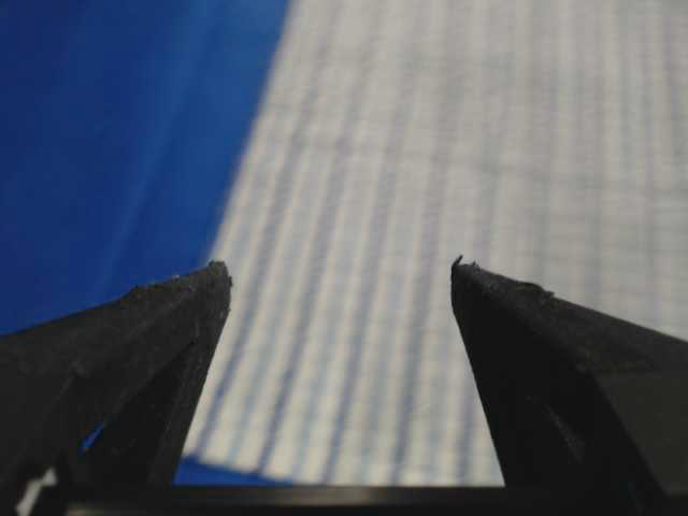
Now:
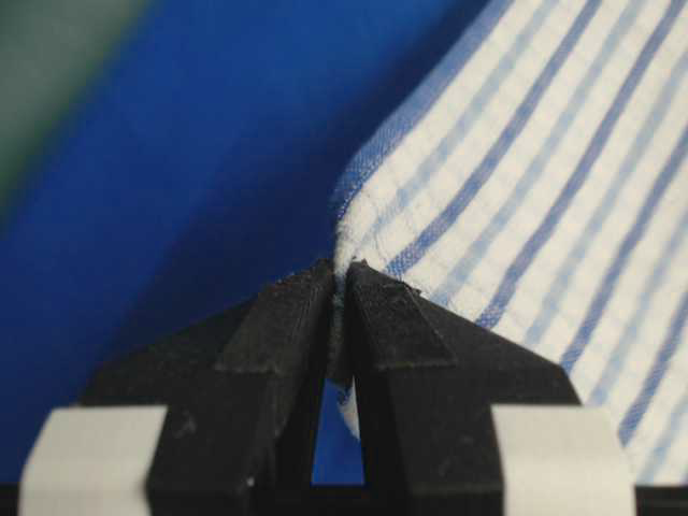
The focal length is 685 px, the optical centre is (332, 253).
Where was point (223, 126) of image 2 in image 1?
out of view
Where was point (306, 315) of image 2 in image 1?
on the gripper
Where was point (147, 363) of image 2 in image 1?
on the gripper
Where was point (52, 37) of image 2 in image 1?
out of view
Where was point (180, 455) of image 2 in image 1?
on the gripper
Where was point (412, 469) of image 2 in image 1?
on the gripper
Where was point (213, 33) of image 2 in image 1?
out of view
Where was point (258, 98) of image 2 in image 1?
out of view
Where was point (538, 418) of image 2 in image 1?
moved
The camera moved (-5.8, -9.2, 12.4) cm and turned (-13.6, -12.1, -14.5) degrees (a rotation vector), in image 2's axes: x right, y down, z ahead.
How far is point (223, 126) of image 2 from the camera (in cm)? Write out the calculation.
In image 1: out of view, so can't triangulate
Depth by eye ~ 23.3 cm
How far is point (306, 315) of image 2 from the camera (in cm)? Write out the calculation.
In image 1: it moves with the camera, so can't triangulate
Depth by eye ~ 11.8 cm
